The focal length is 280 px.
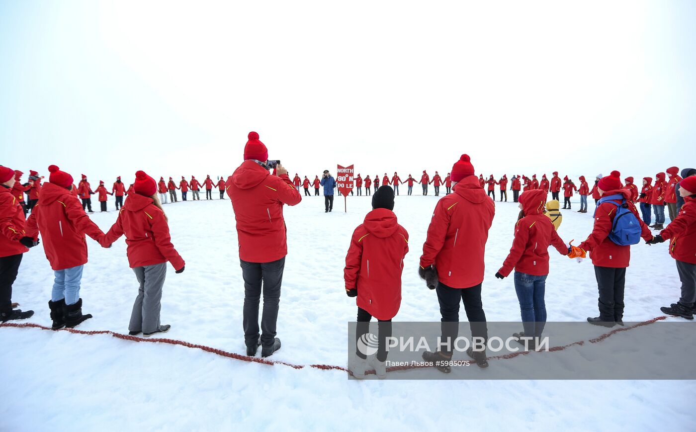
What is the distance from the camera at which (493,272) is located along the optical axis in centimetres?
656

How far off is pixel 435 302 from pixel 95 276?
23.4ft

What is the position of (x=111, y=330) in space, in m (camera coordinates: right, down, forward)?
(-3.20, 1.56, 3.84)

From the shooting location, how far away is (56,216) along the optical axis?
12.0 ft

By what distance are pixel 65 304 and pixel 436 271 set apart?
195 inches

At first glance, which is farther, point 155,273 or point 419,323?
point 419,323

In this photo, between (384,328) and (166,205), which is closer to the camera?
(384,328)

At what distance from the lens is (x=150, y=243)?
3467 mm

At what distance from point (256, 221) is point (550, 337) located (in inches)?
163

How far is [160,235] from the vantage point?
135 inches

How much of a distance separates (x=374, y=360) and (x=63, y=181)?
4.55m

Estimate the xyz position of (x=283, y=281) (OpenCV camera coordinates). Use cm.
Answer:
(-136, 137, 594)

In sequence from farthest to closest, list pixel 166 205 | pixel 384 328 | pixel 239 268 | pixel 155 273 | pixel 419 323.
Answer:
pixel 166 205 > pixel 239 268 > pixel 419 323 > pixel 155 273 > pixel 384 328

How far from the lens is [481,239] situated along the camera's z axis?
2.98m

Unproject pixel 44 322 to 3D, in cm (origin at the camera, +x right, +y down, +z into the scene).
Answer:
(-450, 158, 421)

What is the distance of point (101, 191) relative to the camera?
54.1ft

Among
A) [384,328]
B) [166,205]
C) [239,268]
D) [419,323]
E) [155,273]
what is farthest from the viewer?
[166,205]

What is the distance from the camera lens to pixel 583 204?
1698 centimetres

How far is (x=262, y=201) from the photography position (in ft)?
9.82

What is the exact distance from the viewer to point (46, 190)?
361 cm

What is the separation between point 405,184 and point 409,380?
210 feet

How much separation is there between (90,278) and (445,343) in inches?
283
